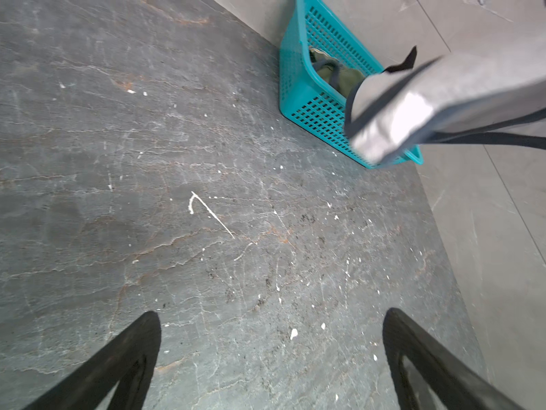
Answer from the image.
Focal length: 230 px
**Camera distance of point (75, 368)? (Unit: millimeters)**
164 millimeters.

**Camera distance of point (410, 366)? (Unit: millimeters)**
84 millimeters.

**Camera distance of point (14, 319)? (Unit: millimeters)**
154 millimeters.

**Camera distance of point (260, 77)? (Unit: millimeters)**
411 millimeters.

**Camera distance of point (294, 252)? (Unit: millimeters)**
319 millimeters.

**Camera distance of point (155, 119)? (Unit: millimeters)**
260 millimeters.

